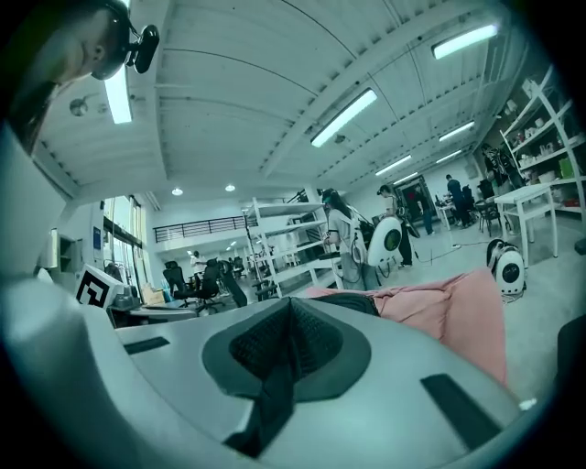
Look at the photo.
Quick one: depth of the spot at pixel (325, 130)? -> About 1741 mm
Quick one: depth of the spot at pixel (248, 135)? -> About 1860 mm
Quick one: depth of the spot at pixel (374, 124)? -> About 2130 mm
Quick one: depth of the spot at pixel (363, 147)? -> About 2875 mm
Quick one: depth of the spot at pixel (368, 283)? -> About 1260 mm
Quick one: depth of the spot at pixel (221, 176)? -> About 2618 mm
